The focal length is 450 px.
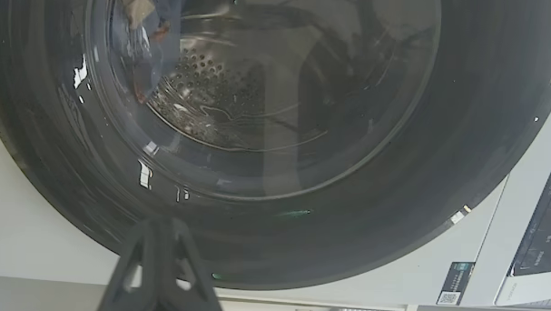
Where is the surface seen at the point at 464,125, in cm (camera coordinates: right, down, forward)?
(14.5, -2.4, 39.0)

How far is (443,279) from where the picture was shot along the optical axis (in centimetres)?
49.4

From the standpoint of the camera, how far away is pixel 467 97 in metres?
0.38

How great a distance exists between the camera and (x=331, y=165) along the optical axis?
0.43 meters

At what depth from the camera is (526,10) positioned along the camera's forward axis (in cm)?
34.0

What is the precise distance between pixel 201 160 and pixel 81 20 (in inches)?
7.20

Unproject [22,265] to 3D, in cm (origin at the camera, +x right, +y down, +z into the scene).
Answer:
(-30.9, 13.9, 49.3)

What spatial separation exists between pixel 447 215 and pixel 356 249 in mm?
81

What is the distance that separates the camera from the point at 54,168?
1.253 feet

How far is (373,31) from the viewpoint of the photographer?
0.40 meters

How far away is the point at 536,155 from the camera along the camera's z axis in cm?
42.6

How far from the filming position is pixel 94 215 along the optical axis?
40.8 cm

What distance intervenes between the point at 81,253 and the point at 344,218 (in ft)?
0.97

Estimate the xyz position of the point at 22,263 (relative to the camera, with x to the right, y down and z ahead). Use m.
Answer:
(-0.308, 0.135, 0.491)

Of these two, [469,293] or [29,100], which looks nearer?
[29,100]

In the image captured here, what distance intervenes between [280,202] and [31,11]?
10.99 inches

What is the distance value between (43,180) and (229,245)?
7.51 inches

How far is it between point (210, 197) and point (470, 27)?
0.26 metres

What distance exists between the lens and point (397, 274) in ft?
1.61
